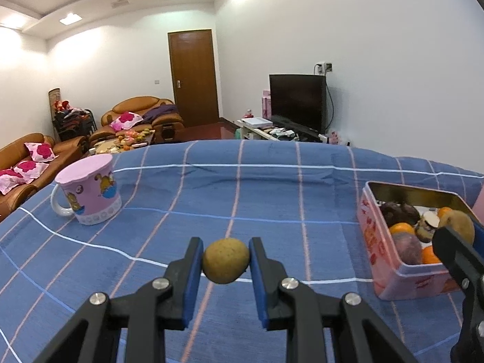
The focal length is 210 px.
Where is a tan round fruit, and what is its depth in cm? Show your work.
Position in the image: (226, 259)
Endpoints: (226, 238), (226, 284)
Size in pixels = 284 - 238 = 46 px
Real size ~ 2.4 cm
Distance = focal length * real size / size in pixels = 210 * 2.4 / 46 = 11.0 cm
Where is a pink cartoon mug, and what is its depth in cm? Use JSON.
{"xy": [88, 184], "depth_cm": 24.6}
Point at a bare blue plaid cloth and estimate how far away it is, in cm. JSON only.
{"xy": [293, 195], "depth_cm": 28.0}
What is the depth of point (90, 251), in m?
0.22
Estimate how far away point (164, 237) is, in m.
0.24
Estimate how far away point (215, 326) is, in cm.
14.3
